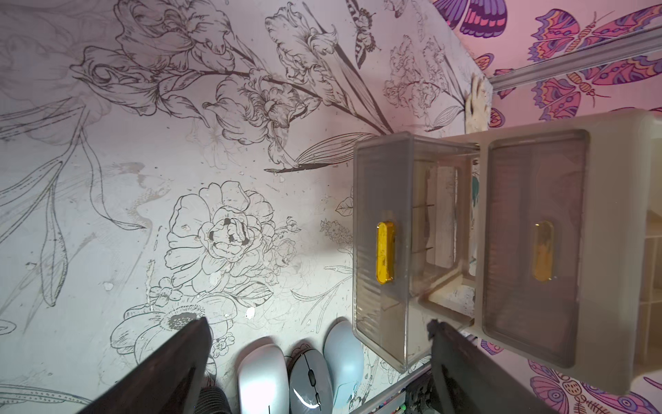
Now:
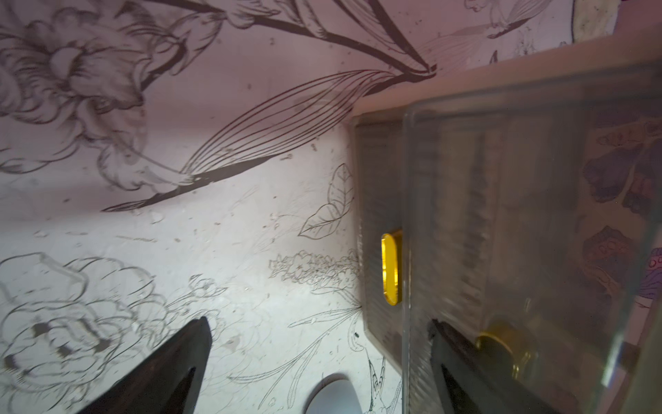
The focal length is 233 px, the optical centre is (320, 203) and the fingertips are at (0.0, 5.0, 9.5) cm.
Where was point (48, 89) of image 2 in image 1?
[261, 114]
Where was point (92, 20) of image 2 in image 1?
[281, 92]
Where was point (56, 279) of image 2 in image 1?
[239, 197]
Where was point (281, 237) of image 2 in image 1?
[327, 209]
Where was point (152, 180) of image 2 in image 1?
[284, 161]
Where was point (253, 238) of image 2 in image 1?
[316, 205]
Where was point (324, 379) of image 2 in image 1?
[338, 318]
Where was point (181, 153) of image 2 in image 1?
[297, 152]
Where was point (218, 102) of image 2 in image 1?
[313, 133]
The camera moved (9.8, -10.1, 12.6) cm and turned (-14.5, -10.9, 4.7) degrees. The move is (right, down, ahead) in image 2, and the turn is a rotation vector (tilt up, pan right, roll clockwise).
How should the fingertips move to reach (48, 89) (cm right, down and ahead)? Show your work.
In image 1: (261, 114)
Lens distortion: small
Without the rotation = (261, 114) rotated by (14.5, 10.9, -4.7) degrees = (291, 46)
Disparity in x = 291 - 48 = 243 px
Pixels from centre = 291 - 320 = -29 px
Depth = (focal length * move right - pixels from centre * move ahead) / disparity = (233 * 9.8 - (-29) * 12.6) / 243 = (2283.4 - (-365.4)) / 243 = 2648.8 / 243 = 10.9 cm
Right of the camera ≈ -12.8 cm
Down from the camera ≈ -5.0 cm
Offset = (right, down, depth) - fingertips = (-12.8, -5.0, 10.9) - (0.0, 5.0, 9.5) = (-12.8, -10.0, 1.4) cm
If I closed now, would that point be between the fingertips? no
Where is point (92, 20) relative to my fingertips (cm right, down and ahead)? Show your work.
In image 1: (281, 92)
Lens distortion: small
Without the rotation = (281, 92) rotated by (14.5, 10.9, -4.7) degrees = (310, 13)
Disparity in x = 310 - 92 = 218 px
Pixels from centre = 310 - 320 = -10 px
Depth = (focal length * move right - pixels from centre * move ahead) / disparity = (233 * 9.8 - (-10) * 12.6) / 218 = (2283.4 - (-126)) / 218 = 2409.4 / 218 = 11.1 cm
Right of the camera ≈ -10.9 cm
Down from the camera ≈ -8.2 cm
Offset = (right, down, depth) - fingertips = (-10.9, -8.2, 11.1) - (0.0, 5.0, 9.5) = (-10.9, -13.2, 1.6) cm
If I closed now, would that point be between the fingertips? no
